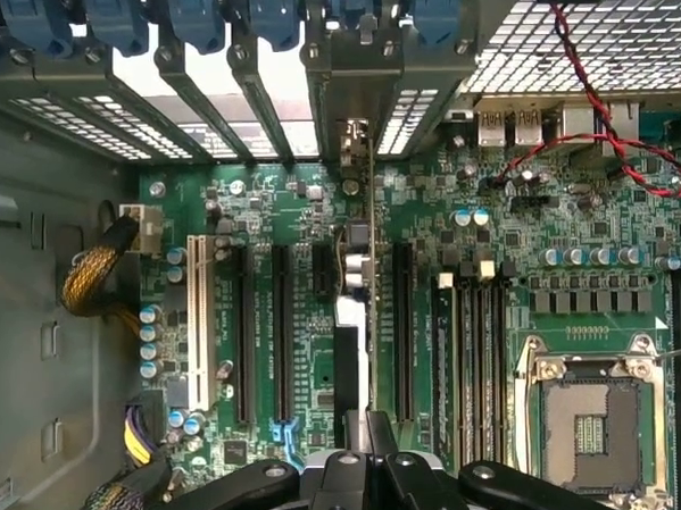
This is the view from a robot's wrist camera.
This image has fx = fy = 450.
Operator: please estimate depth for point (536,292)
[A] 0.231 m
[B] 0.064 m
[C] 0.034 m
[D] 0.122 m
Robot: A
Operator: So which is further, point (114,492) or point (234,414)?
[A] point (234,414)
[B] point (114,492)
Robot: A
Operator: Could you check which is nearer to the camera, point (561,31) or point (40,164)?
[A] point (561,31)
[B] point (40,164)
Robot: A
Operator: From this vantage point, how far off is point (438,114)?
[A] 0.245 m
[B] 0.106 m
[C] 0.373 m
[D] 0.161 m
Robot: D
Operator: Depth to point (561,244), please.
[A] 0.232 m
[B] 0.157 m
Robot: A
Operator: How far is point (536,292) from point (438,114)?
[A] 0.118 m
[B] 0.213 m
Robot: A
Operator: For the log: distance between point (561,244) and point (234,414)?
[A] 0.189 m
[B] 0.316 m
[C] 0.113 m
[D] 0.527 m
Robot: A
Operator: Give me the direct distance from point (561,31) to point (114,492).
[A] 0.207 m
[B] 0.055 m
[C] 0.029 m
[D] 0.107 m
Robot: A
